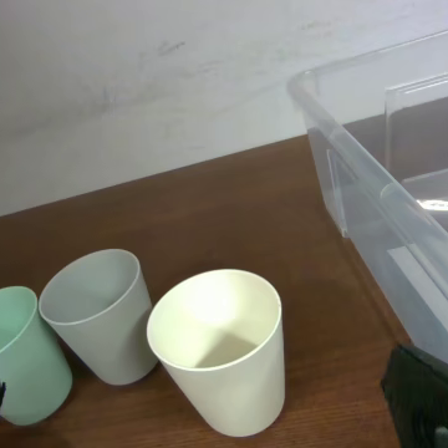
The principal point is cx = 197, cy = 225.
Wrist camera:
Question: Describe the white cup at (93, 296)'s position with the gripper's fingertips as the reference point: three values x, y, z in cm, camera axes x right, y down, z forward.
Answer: (-8.4, 2.5, 23.6)

